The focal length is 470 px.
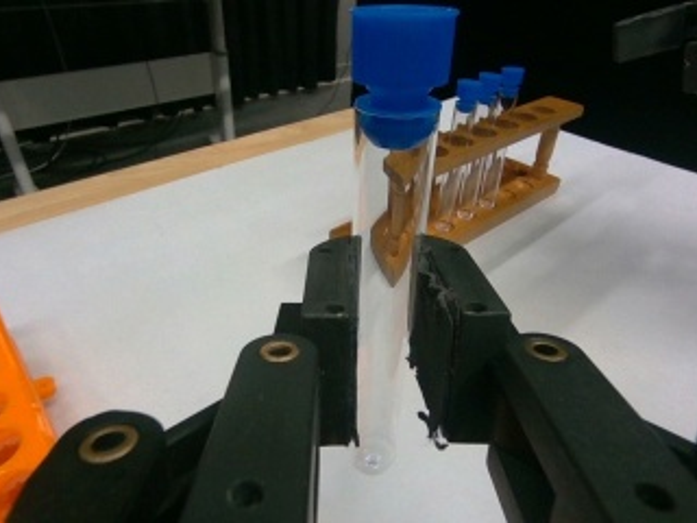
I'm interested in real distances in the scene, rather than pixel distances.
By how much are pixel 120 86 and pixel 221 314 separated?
64.24 inches

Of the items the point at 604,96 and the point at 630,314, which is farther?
the point at 604,96

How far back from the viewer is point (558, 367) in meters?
0.07

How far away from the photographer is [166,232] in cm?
38.0

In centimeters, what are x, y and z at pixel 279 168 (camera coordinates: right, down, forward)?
(-7.0, -9.5, 48.3)

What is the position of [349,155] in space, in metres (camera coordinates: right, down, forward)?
(0.001, -0.115, 0.518)

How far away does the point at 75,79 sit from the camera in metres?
1.53

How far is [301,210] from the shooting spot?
418mm

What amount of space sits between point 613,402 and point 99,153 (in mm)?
2203

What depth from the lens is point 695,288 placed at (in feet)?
1.17

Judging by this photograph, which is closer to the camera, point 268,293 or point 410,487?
point 410,487

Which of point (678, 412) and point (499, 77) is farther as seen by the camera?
point (499, 77)

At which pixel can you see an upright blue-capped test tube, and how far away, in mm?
(386,273), 82 mm

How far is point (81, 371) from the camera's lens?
0.26 metres

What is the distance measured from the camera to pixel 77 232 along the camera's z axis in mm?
373

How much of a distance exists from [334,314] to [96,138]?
2.32 metres

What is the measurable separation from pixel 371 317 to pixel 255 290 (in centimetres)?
25.2

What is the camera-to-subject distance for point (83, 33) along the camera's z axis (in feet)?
5.73
